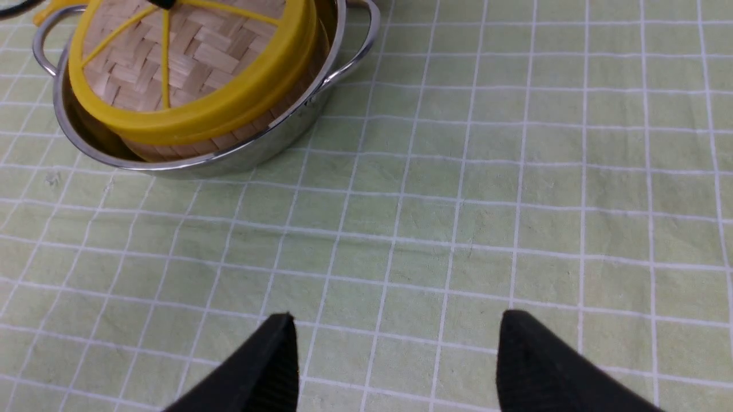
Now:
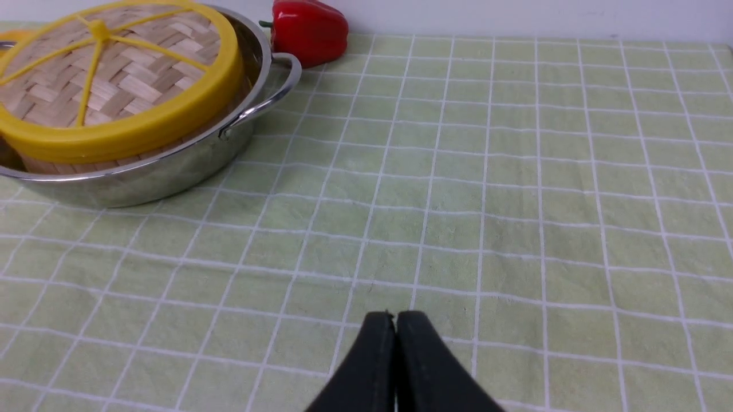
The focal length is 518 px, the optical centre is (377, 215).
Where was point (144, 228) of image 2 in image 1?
[245, 197]
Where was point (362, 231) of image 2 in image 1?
[455, 190]
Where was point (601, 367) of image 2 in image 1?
[711, 331]
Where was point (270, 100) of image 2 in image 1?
[353, 62]
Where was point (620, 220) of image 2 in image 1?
out of view
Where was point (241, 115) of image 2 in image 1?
[325, 80]
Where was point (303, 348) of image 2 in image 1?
[411, 317]
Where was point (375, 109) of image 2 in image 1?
[457, 41]
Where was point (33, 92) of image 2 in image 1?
[115, 74]
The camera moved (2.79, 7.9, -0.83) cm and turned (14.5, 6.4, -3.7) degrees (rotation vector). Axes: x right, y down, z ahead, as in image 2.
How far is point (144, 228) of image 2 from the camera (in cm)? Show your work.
Same point in image 1: (245, 197)
Lens distortion: small
With the camera's turn undone = (245, 197) rotated by (-14.5, -6.4, 3.7) degrees = (175, 321)
Shift in y = 321 - 228 = 93 px
Pixels from centre = 321 - 215 = 106 px
Depth = (focal length · move down - pixels from centre · move ahead) / shift = (518 · 7.9 - 106 · (-0.83)) / 93 = (4092.2 - (-87.98)) / 93 = 4180.18 / 93 = 44.9 cm
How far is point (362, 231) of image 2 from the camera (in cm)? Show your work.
Same point in image 1: (455, 190)
Lens distortion: small
With the camera's turn undone = (455, 190) rotated by (-14.5, -6.4, 3.7) degrees = (394, 326)
Shift in y = 326 - 231 = 95 px
Pixels from centre = 326 - 215 = 111 px
Depth = (focal length · move down - pixels from centre · move ahead) / shift = (518 · 7.9 - 111 · (-0.83)) / 95 = (4092.2 - (-92.13)) / 95 = 4184.33 / 95 = 44.0 cm
